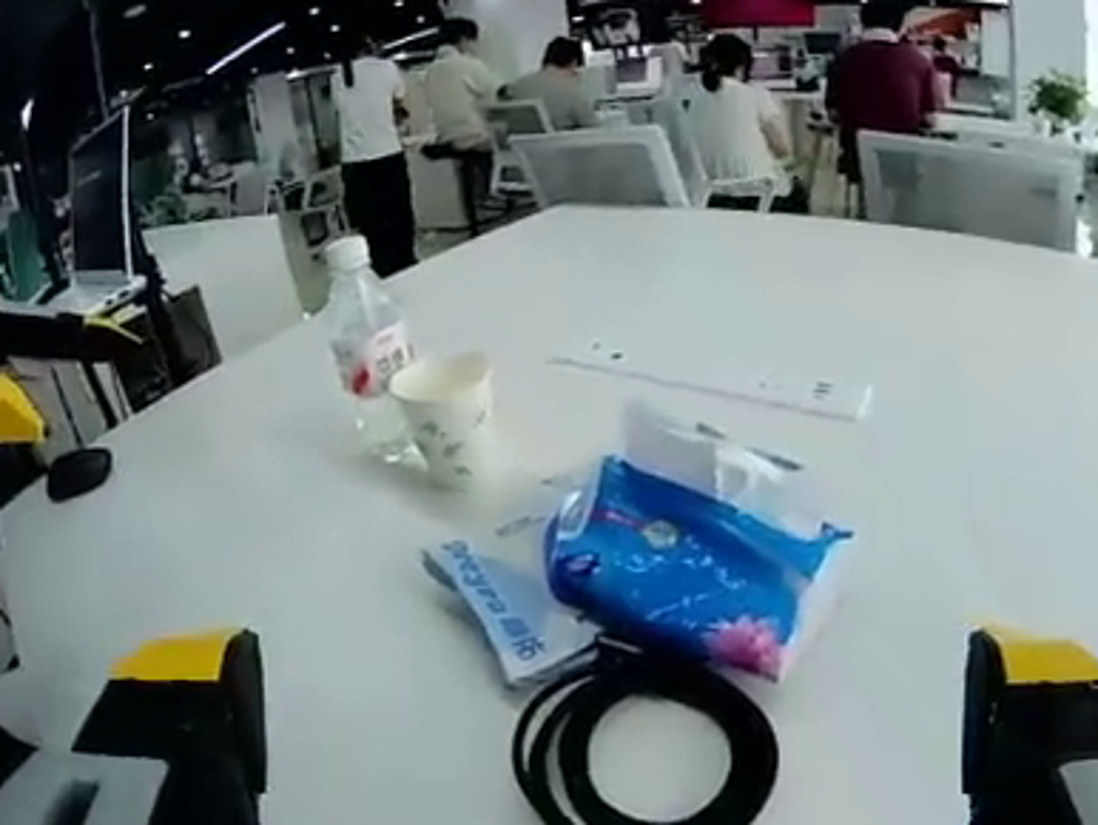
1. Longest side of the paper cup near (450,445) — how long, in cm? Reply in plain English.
Roughly 9.4 cm at its longest.
